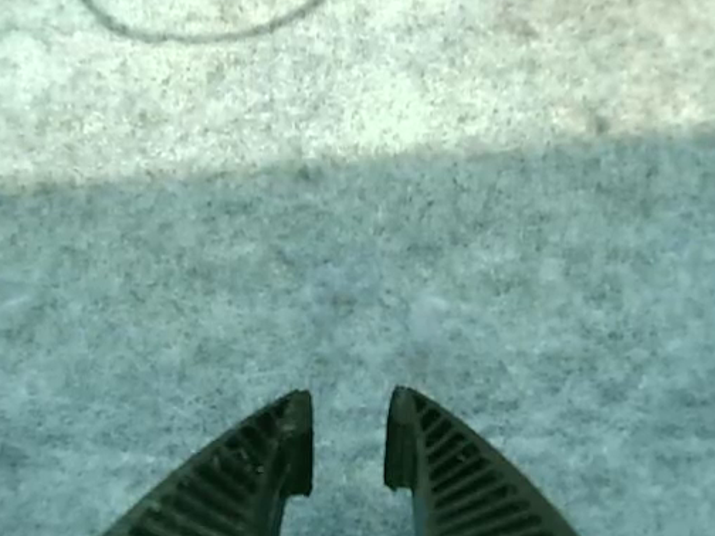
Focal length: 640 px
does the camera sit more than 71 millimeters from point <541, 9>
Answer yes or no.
yes
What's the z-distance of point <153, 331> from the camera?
about 155 millimeters
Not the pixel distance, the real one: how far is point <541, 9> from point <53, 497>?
about 172 millimeters
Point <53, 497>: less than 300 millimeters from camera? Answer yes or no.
yes
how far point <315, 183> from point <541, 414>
about 78 millimeters
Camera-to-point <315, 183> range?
about 164 millimeters
